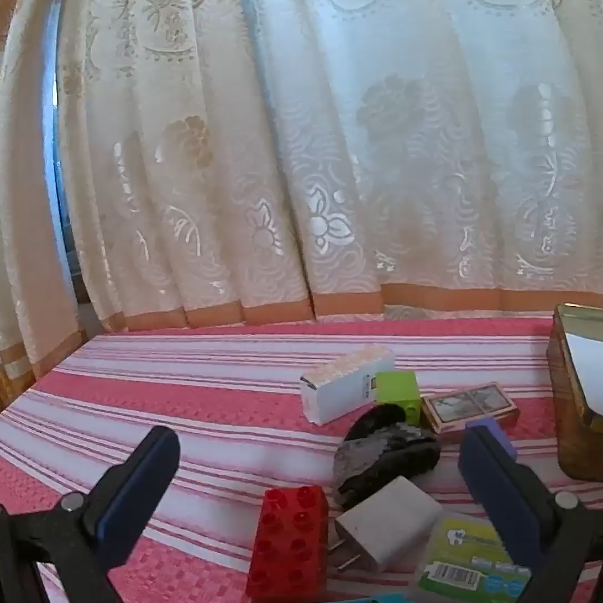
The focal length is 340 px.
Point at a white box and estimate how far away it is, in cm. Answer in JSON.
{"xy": [339, 387], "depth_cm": 25.1}
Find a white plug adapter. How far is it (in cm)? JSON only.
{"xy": [400, 514], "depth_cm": 15.5}
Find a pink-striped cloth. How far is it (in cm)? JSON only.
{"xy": [225, 389], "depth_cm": 32.4}
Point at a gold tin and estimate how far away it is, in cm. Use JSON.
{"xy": [587, 434], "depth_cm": 15.2}
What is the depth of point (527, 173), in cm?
31.8
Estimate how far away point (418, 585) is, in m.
0.11
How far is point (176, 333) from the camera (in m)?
0.47
